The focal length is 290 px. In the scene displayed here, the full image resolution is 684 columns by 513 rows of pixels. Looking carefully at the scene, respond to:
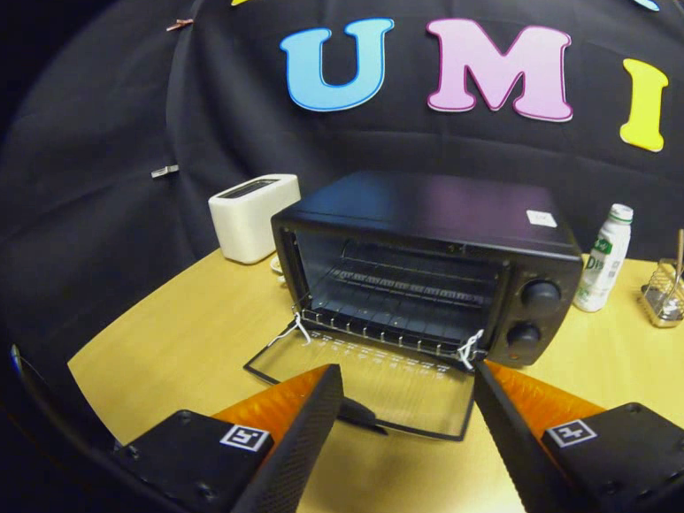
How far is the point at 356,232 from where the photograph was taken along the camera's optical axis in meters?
0.282

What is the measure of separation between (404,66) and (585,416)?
0.776 meters

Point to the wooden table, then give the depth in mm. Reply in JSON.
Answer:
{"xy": [191, 333], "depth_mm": 455}

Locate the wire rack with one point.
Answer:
(403, 289)

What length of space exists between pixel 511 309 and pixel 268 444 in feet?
0.833

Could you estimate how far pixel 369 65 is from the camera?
58.3cm

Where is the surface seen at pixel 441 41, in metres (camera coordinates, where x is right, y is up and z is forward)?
(0.191, 0.590, 0.474)

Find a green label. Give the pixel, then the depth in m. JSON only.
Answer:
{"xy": [602, 247], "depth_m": 0.297}

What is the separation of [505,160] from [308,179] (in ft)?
1.817

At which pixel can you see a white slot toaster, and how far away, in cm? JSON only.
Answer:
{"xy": [251, 217], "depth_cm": 58.3}

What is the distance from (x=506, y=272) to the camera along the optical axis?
224mm

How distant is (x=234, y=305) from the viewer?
51.6cm

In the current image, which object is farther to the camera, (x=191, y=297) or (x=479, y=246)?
(x=191, y=297)

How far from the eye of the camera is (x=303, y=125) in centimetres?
74.8

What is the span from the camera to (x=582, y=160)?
48.3cm

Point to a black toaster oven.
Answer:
(439,263)

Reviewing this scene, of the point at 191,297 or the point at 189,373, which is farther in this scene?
the point at 191,297

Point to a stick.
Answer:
(680, 250)

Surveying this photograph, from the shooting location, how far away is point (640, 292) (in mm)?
312

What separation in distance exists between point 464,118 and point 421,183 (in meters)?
0.352

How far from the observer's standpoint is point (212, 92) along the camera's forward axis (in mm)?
733

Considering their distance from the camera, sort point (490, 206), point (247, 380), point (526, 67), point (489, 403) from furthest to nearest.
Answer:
point (526, 67)
point (247, 380)
point (490, 206)
point (489, 403)

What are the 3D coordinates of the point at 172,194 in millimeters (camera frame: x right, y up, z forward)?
(-660, 252, 939)
